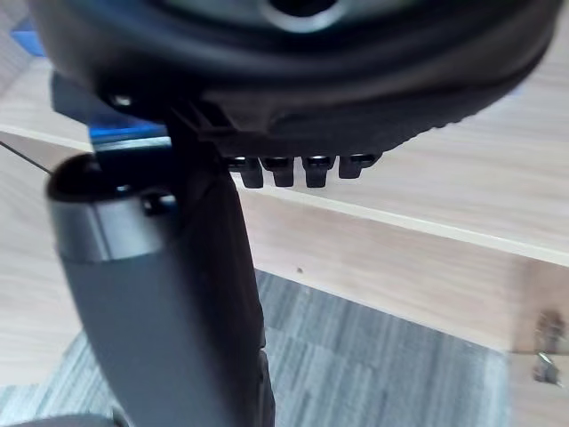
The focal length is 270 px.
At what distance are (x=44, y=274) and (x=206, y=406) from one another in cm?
69.0

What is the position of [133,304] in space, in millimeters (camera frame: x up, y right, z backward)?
(-18, -32, -55)

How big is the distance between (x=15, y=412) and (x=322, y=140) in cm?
102.3

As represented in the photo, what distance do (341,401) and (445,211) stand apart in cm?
50.4

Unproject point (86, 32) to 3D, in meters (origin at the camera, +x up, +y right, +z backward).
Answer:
(0.029, -0.032, -0.041)

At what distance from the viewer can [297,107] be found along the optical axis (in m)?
0.053

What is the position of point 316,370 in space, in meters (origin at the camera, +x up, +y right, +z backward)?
(-0.325, 0.057, -0.562)

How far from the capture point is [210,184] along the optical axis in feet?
0.198

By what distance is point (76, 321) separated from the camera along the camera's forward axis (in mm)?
668

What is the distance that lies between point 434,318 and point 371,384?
0.605 feet

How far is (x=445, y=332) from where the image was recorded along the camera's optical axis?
0.496m

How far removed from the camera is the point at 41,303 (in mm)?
568

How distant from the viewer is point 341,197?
21.6 cm

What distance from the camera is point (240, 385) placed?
2.88 inches

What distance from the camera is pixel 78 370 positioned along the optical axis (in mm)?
646

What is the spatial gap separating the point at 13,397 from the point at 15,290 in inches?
14.85

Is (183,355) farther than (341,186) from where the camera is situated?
No

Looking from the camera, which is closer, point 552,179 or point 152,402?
point 152,402

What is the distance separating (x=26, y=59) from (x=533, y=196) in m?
0.640

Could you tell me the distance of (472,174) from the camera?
0.655 feet

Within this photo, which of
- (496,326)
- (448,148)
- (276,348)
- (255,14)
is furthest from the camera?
(276,348)

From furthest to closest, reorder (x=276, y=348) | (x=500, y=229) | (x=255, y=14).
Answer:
(x=276, y=348) > (x=500, y=229) > (x=255, y=14)

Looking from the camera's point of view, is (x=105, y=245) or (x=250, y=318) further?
(x=250, y=318)
